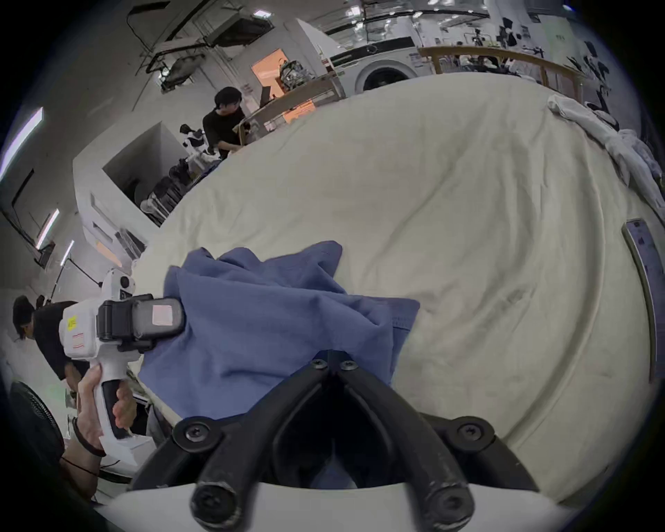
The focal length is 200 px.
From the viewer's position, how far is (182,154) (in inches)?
135.11

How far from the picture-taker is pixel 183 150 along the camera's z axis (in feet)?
11.020

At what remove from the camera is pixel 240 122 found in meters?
1.302

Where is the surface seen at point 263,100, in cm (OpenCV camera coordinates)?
(-61.6, -148.4, 127.8)

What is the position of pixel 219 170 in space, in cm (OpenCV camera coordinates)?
(-55.9, -47.1, 79.6)

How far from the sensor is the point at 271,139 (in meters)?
0.678

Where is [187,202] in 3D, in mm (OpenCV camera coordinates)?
(-671, -297, 725)

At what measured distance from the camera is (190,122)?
128.25 inches

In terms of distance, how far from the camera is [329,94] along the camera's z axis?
1.179m

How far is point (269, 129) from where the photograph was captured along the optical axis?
1.454 m

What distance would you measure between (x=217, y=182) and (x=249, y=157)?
151 millimetres

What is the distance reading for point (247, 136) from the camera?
1402mm

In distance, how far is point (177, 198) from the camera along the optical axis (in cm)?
363.6
